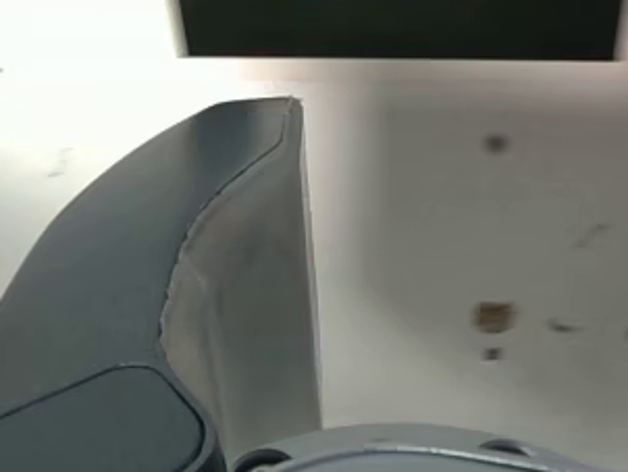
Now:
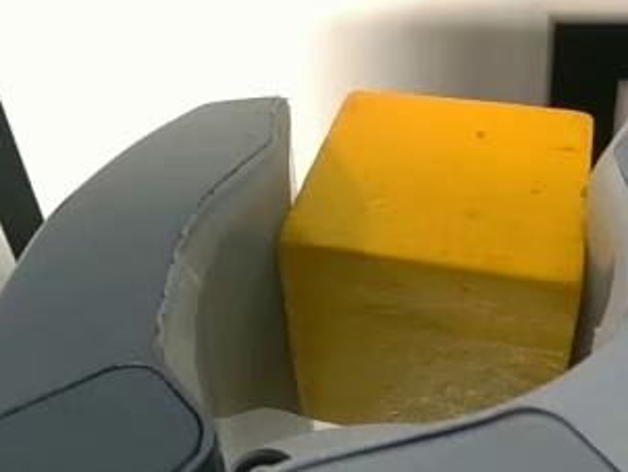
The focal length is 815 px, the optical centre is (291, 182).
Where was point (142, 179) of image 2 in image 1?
on the gripper
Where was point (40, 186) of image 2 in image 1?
out of view
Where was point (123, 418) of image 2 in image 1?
on the gripper
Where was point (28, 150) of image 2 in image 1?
out of view
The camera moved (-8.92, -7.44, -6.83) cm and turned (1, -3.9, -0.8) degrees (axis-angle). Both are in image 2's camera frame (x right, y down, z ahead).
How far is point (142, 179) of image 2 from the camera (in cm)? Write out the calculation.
In image 1: it moves with the camera, so can't triangulate
Estimated depth: about 9.9 cm
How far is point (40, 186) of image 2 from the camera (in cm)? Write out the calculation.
In image 1: out of view, so can't triangulate
Estimated depth: about 28.3 cm
